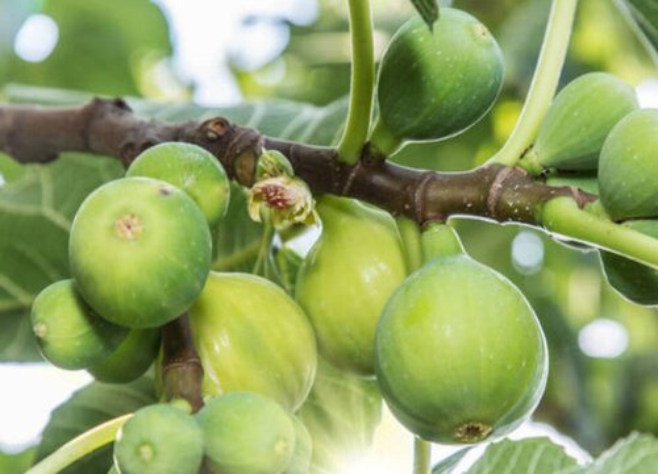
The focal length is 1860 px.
width of the unripe green fig located at (459, 353) in scene	4.1 cm
the unripe green fig located at (459, 353) distance from lens	44.1 cm
